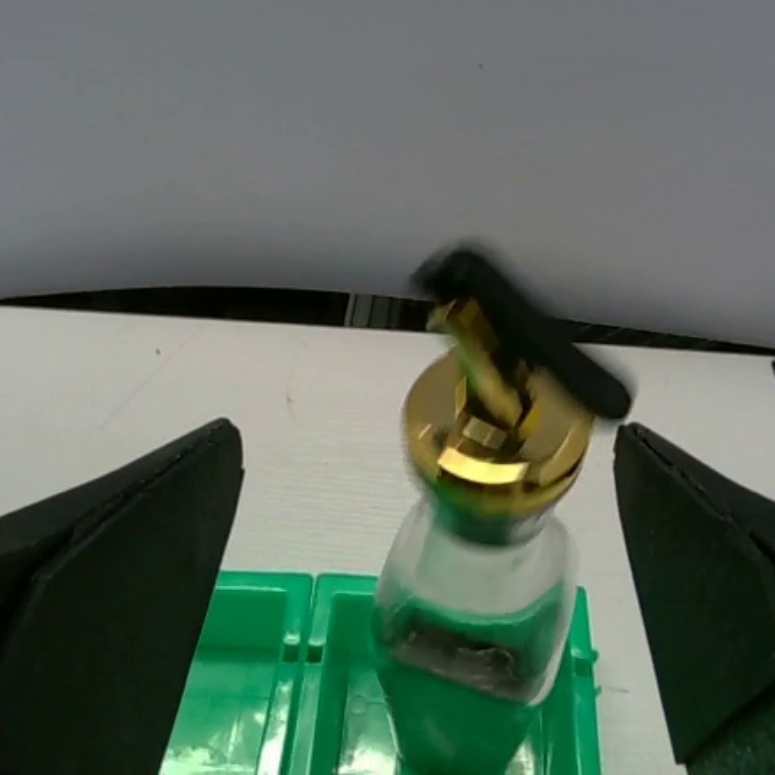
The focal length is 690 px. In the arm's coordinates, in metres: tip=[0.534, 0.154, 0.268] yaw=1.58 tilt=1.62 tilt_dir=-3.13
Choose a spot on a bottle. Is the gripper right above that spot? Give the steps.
Bottle: pixel (477, 588)
Spot straight below the gripper: (426, 438)
Offset right in the image: about 0.012 m
Offset up in the image: about -0.021 m
Image right, in the arm's axes = (cos(yaw), sin(yaw)) = (cos(1.58), sin(1.58)) = (-0.009, 1.000)
Image up, in the arm's axes = (-sin(yaw), cos(yaw)) = (-1.000, -0.009)
Move = offset right * image right + offset up * image up = 0.012 * (-0.009, 1.000) + (-0.021) * (-1.000, -0.009) = (0.021, 0.012) m
Target = tip + move = (0.534, 0.154) + (0.021, 0.012) = (0.555, 0.166) m
Distance to move = sqrt(0.021^2 + 0.012^2) = 0.024 m
Lined up (within 0.02 m)? 0.024 >= 0.02, so no
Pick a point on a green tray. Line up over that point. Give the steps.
Green tray: pixel (281, 699)
Spot straight below the gripper: (426, 438)
Offset right in the image: about -0.060 m
Offset up in the image: about -0.005 m
Image right, in the arm's axes = (cos(yaw), sin(yaw)) = (cos(1.58), sin(1.58)) = (-0.009, 1.000)
Image up, in the arm's axes = (-sin(yaw), cos(yaw)) = (-1.000, -0.009)
Move = offset right * image right + offset up * image up = -0.060 * (-0.009, 1.000) + (-0.005) * (-1.000, -0.009) = (0.006, -0.060) m
Target = tip + move = (0.534, 0.154) + (0.006, -0.060) = (0.540, 0.094) m
Distance to move = sqrt(0.006^2 + (-0.060)^2) = 0.060 m
Already lined up (within 0.02 m)? 0.060 >= 0.02, so no
